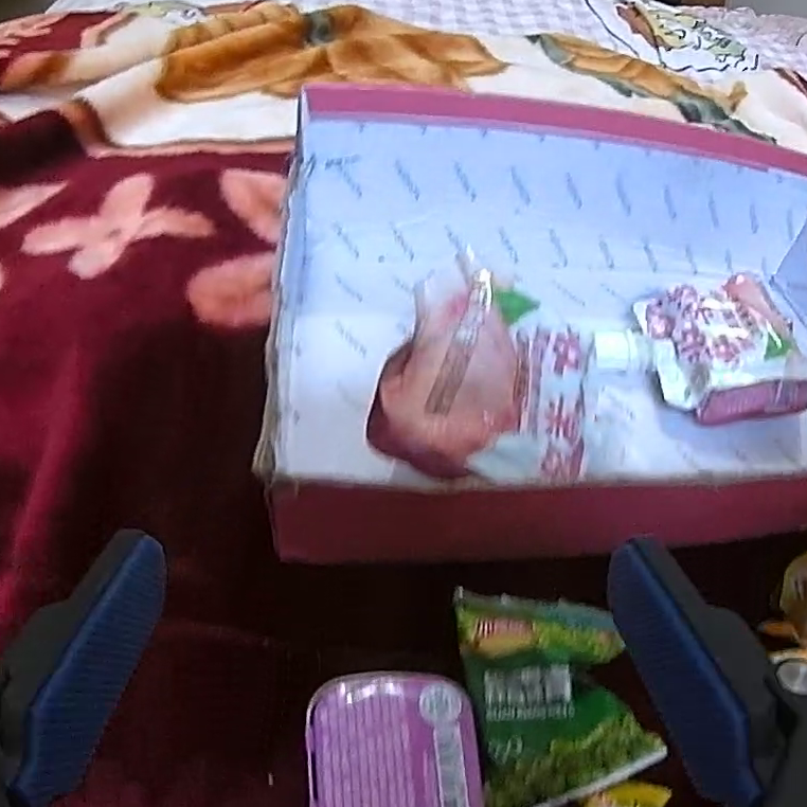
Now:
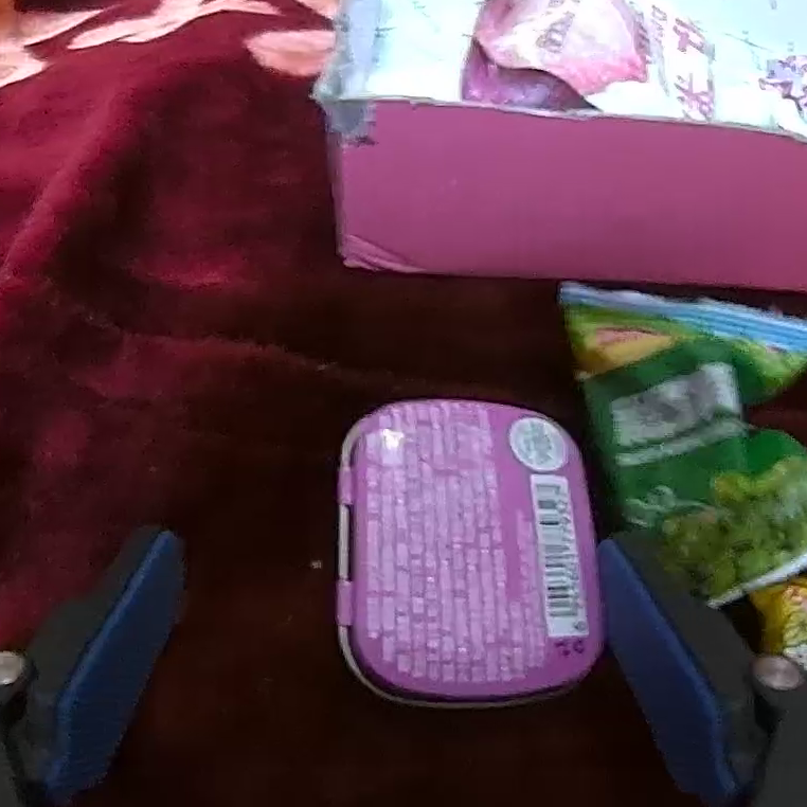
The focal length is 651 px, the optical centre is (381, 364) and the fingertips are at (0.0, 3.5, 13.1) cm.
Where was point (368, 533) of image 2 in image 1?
[325, 775]
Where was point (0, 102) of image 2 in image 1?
out of view
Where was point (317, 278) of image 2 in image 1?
[260, 566]
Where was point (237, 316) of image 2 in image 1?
[201, 600]
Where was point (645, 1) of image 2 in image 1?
[531, 325]
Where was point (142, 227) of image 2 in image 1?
[118, 516]
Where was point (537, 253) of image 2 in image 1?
[431, 555]
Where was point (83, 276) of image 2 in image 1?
[76, 562]
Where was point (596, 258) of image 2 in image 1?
[477, 553]
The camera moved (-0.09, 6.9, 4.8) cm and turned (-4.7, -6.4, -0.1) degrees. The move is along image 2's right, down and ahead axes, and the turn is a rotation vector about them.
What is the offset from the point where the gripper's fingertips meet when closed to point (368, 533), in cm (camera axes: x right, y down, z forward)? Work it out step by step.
Match in image 1: (325, 775)
Lens distortion: too large to triangulate
Depth ≈ 11.1 cm
Right of the camera = (x - centre x) × depth / focal length = (368 - 381) × 11.1 / 651 = -0.2 cm
Down from the camera = (y - centre y) × depth / focal length = (533 - 364) × 11.1 / 651 = 2.9 cm
Offset = (right, down, depth) - fingertips = (-0.2, 2.9, 11.1) - (0.0, 3.5, 13.1) = (-0.2, -0.6, -2.0) cm
Between the fingers? maybe
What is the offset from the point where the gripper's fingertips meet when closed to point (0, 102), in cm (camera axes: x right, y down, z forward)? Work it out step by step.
Match in image 1: out of view, so can't triangulate
Depth ≈ 20.6 cm
Right of the camera ≈ -14.8 cm
Down from the camera ≈ -10.2 cm
Offset = (right, down, depth) - fingertips = (-14.8, -10.2, 20.6) - (0.0, 3.5, 13.1) = (-14.8, -13.7, 7.5) cm
Between the fingers? no
